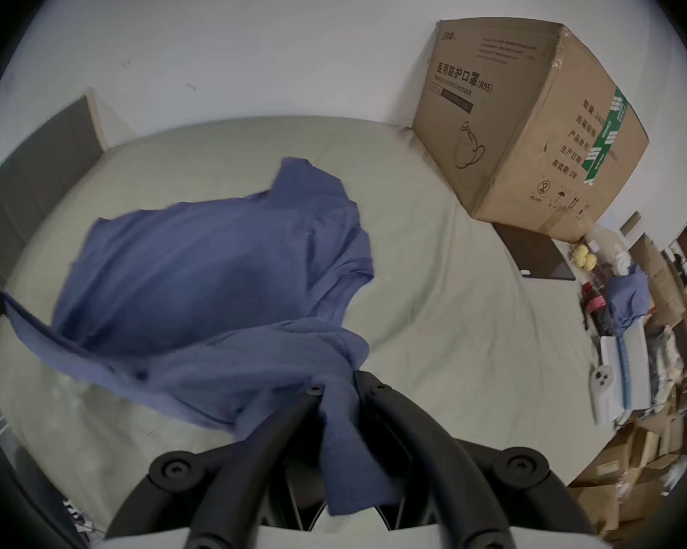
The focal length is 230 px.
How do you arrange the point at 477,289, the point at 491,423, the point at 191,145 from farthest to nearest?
the point at 191,145
the point at 477,289
the point at 491,423

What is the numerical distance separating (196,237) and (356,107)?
2.596ft

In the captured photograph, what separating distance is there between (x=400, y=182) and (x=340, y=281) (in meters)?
0.33

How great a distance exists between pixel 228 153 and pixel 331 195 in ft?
1.16

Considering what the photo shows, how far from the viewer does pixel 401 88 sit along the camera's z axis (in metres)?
0.69

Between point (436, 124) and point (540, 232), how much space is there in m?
0.47

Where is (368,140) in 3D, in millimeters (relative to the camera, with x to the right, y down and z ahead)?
(75, -418, 647)

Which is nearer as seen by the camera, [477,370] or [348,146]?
[477,370]

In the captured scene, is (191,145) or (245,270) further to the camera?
(191,145)

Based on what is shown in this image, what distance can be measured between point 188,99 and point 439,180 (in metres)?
1.00

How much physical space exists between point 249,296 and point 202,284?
0.07m

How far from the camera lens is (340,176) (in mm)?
491

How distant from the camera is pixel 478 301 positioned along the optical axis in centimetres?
33.9

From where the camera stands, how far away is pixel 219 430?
190mm

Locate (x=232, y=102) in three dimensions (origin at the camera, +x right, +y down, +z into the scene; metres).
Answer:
(-0.443, -0.677, 0.686)

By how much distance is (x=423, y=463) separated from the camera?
46mm

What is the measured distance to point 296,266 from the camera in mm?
312

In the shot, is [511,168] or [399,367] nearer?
[399,367]

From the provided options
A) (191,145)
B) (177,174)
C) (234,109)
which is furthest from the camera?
(234,109)

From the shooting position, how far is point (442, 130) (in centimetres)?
58.4

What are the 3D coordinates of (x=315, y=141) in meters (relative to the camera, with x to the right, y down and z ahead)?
(-0.083, -0.381, 0.596)

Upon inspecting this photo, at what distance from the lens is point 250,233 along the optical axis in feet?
1.12

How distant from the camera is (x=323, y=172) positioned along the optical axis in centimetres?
44.9
